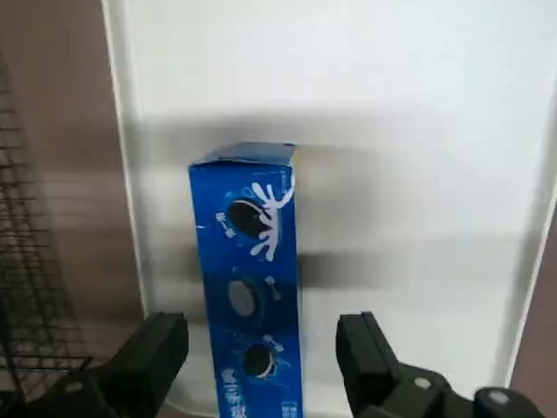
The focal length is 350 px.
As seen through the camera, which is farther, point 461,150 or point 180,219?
point 180,219

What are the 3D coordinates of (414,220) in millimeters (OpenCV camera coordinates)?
(88, 8, 227)

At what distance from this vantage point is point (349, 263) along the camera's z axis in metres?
0.242

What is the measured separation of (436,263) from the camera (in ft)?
0.765

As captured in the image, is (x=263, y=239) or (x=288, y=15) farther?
(x=288, y=15)

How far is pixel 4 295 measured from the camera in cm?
29.5

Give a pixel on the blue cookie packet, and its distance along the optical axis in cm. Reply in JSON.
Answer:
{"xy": [250, 279], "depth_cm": 18.6}

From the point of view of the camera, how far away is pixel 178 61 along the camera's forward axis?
0.718ft

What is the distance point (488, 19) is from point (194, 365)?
0.312m

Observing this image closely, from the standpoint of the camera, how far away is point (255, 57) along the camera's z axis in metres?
0.212

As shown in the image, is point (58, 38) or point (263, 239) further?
point (58, 38)

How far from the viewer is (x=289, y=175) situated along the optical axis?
16.7cm

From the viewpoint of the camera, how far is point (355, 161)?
0.725 ft

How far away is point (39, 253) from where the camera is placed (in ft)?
0.913

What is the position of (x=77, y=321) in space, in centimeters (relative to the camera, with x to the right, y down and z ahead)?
(-16.7, 9.3, 29.3)

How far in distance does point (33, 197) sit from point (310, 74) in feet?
0.726

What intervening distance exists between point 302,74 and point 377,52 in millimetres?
44

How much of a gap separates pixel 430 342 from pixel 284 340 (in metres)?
0.123
